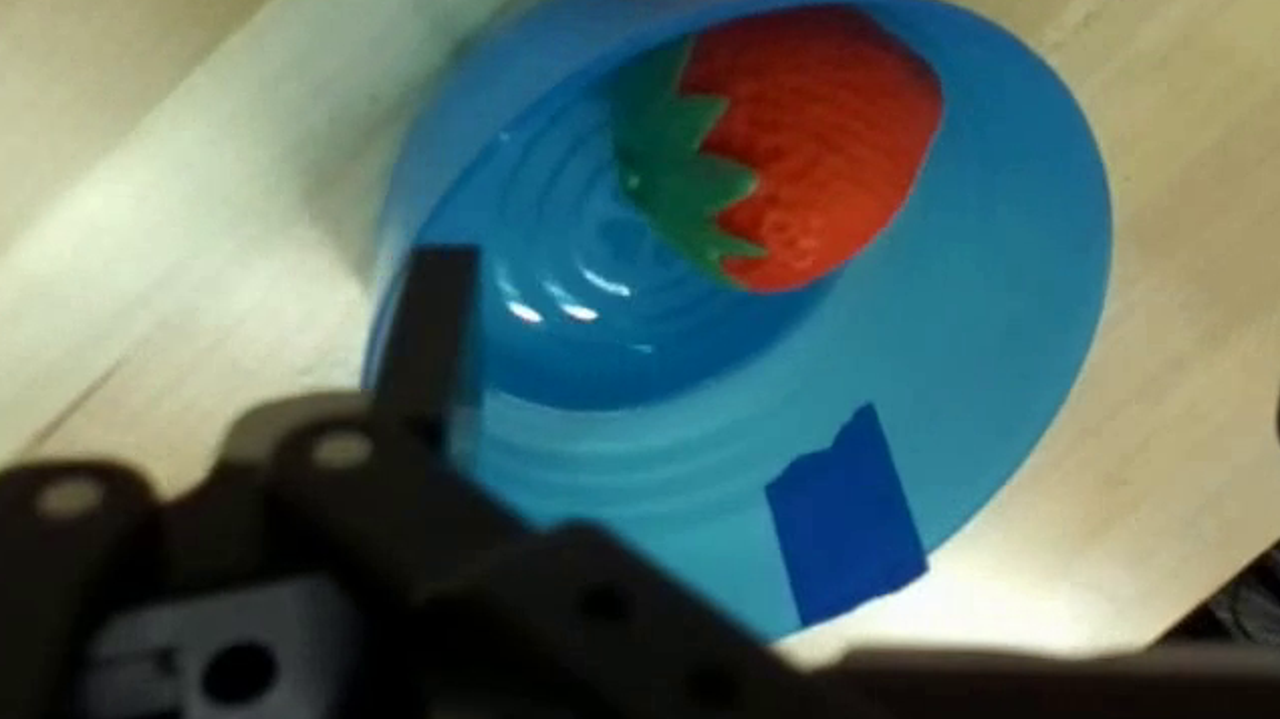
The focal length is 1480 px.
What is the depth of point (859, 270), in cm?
27.7
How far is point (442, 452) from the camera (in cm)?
12.3
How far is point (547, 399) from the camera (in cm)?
26.9
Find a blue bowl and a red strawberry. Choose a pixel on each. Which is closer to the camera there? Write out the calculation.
Blue bowl: pixel (785, 432), depth ≈ 27.5 cm
Red strawberry: pixel (775, 119), depth ≈ 21.1 cm
Depths: 21.1 < 27.5
Closer: red strawberry
